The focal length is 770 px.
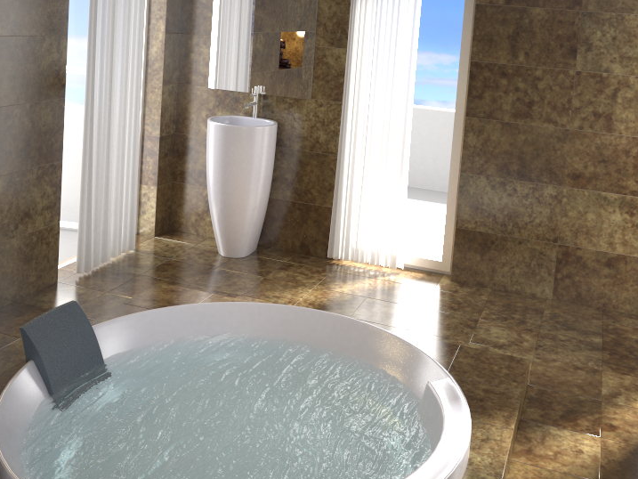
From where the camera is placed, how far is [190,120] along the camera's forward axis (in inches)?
215

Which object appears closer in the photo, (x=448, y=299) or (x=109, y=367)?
(x=109, y=367)

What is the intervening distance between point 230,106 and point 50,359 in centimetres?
248

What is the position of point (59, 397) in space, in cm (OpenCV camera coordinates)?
(-102, 60, 328)

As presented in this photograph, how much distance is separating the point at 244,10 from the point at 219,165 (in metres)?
1.09

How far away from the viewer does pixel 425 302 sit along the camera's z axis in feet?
15.5

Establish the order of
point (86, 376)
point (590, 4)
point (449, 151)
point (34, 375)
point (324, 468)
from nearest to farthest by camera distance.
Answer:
point (324, 468) < point (34, 375) < point (86, 376) < point (590, 4) < point (449, 151)

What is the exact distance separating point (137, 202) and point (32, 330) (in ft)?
7.58

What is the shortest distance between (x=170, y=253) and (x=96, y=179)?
0.80m

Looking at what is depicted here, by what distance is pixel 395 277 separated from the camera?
16.7ft

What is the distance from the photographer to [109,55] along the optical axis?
14.9ft

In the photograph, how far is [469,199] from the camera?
4894 mm

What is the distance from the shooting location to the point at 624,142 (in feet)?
14.7

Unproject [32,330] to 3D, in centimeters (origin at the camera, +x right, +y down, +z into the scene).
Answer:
(-115, 35, 330)

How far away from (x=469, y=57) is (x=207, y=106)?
187 cm

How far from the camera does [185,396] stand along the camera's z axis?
334 centimetres

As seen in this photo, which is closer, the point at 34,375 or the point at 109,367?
the point at 34,375

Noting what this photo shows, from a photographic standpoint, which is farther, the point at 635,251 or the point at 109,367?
the point at 635,251

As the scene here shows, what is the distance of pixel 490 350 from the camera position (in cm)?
414

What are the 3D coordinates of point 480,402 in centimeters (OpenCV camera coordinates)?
(67, 66, 335)

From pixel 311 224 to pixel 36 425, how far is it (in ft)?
8.43

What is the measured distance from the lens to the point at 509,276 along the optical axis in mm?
4934

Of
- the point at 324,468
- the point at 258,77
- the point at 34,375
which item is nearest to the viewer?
the point at 324,468
